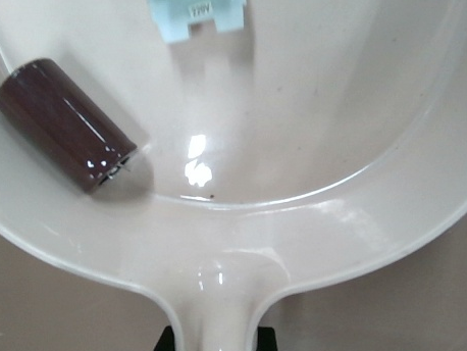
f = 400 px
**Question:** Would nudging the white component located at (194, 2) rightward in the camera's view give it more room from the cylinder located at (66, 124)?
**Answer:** Yes

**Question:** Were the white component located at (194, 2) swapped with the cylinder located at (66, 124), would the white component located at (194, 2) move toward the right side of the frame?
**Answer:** No

